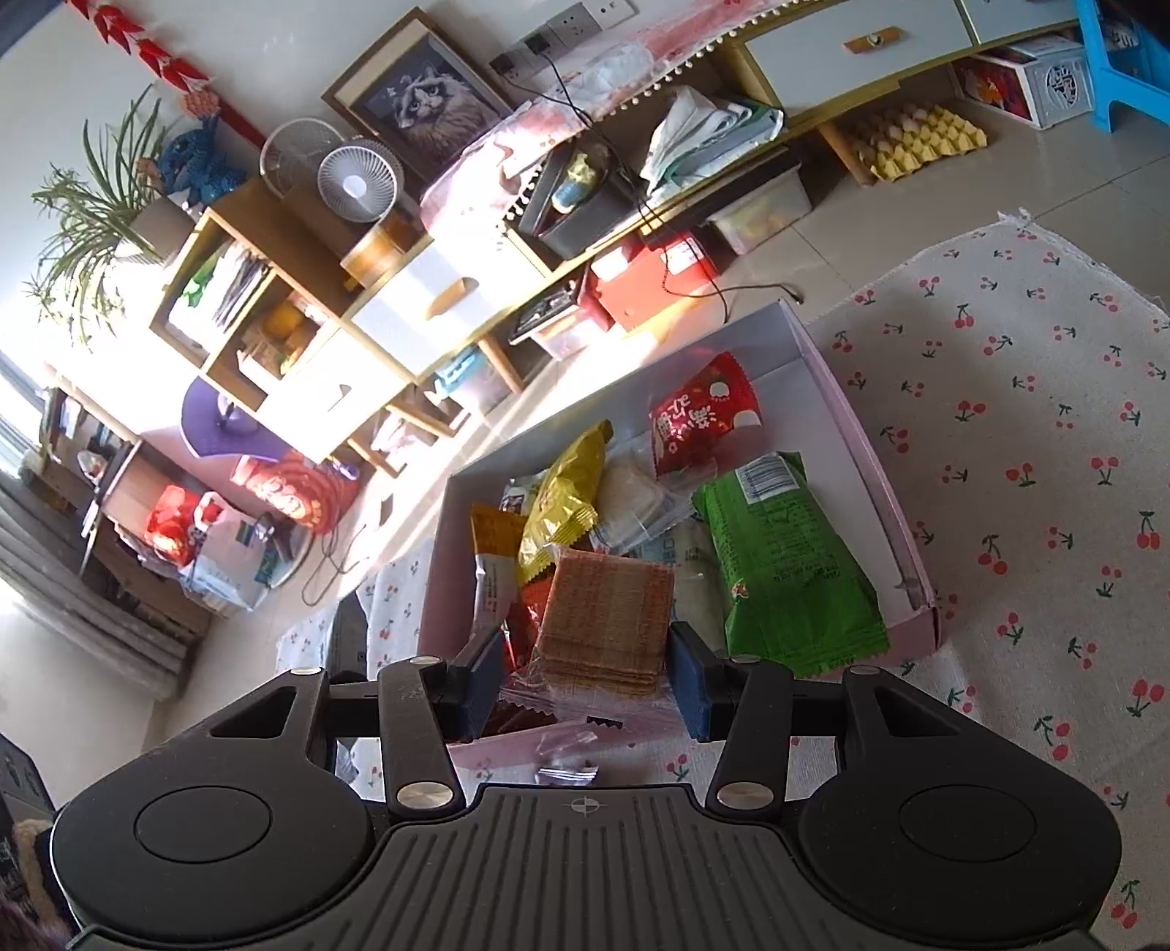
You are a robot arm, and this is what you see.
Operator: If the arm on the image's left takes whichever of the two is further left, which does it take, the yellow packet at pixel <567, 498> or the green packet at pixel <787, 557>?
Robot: the yellow packet
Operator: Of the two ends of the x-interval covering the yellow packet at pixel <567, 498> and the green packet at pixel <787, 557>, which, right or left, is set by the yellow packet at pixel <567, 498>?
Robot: left
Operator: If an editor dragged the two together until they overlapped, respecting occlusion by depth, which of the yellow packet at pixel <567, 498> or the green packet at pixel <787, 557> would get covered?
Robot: the yellow packet
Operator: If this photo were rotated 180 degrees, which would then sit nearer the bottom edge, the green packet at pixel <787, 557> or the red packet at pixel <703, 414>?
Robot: the red packet
